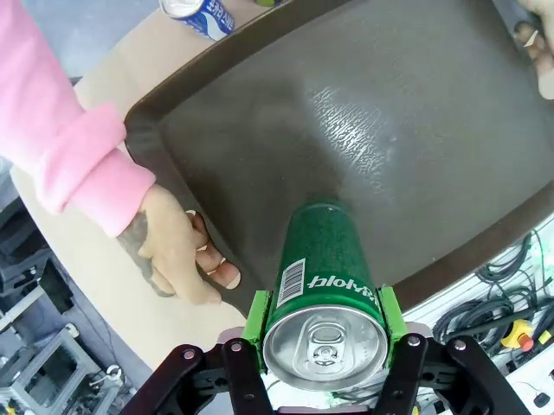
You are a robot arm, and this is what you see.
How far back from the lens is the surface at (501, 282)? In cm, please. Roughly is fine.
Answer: Maybe 63cm.
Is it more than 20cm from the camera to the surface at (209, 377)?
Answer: No.
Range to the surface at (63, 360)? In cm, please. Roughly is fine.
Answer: Roughly 166cm from the viewpoint.
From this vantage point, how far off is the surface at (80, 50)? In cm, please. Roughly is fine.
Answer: Estimated at 121cm.
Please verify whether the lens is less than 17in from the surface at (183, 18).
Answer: Yes.
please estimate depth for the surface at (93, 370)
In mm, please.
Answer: It's roughly 1725mm from the lens.
